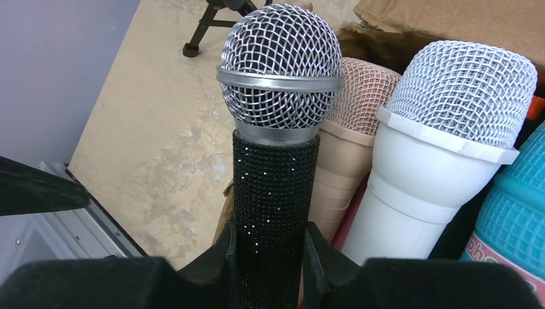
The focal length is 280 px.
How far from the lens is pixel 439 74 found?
0.101 meters

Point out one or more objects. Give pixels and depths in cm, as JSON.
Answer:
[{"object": "glitter mic", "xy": [277, 109], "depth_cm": 9.4}]

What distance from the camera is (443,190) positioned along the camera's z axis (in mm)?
104

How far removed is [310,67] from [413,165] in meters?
0.054

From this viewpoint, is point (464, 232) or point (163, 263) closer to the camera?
point (163, 263)

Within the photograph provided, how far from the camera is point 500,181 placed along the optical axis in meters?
0.110

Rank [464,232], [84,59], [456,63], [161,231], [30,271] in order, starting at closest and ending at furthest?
[30,271], [456,63], [464,232], [161,231], [84,59]

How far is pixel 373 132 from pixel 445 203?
4.2cm

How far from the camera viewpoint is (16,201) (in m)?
0.116

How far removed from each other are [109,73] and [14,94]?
4.36 inches

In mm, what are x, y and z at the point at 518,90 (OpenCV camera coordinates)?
(82, -23, 94)

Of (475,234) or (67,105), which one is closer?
(475,234)

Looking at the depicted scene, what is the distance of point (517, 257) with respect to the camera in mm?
100

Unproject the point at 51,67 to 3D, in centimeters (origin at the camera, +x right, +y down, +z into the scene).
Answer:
(-29.7, -11.8, 36.2)

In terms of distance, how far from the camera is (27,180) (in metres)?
0.110

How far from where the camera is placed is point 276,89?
9.0 cm

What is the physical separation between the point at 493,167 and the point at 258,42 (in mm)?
95

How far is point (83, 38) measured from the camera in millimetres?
373
